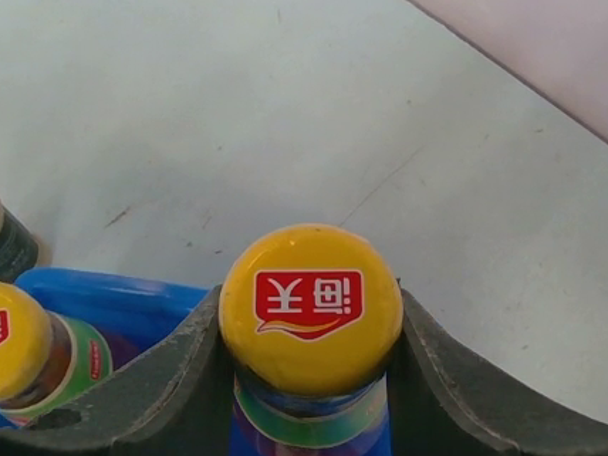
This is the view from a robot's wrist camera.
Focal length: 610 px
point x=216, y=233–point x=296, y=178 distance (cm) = 6.4
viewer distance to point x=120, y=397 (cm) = 8.2
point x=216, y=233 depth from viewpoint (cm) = 39.3
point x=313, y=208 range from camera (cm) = 40.2
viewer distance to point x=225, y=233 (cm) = 39.3
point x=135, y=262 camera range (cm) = 38.5
